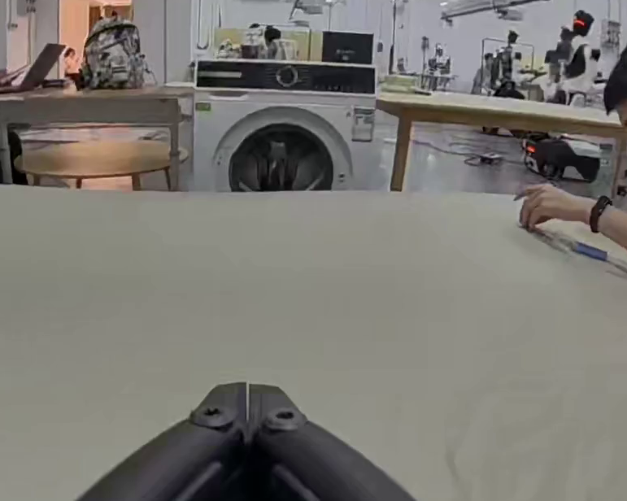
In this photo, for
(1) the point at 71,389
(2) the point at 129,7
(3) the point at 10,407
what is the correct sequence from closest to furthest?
(3) the point at 10,407 < (1) the point at 71,389 < (2) the point at 129,7

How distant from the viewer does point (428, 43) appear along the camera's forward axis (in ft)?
24.536

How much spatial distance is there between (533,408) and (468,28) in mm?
8340

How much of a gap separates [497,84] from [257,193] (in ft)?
21.215

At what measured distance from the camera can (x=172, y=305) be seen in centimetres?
53.0

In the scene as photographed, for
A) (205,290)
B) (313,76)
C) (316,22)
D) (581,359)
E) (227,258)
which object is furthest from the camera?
(316,22)

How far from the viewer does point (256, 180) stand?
157.8 centimetres

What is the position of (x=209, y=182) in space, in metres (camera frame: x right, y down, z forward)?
(-0.343, -0.223, 1.489)

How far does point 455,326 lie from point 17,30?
6568mm

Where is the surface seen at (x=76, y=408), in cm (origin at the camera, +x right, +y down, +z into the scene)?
(-19.7, 14.3, 35.1)

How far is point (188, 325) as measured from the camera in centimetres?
49.5

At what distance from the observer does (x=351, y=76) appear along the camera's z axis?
4.571 ft

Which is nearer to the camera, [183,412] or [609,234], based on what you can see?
[183,412]

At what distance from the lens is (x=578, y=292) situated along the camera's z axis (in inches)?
24.32

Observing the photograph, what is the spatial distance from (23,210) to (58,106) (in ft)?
2.876

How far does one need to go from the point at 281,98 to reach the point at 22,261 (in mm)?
1003

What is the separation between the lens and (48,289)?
516mm

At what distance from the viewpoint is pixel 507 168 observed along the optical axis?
4448 mm

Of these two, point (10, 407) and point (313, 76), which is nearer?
point (10, 407)

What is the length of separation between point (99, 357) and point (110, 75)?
139.1cm

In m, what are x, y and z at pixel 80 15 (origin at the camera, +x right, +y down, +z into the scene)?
(-3.571, -3.612, 5.901)

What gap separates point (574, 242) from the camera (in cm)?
80.6

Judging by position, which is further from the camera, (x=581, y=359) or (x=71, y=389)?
(x=581, y=359)
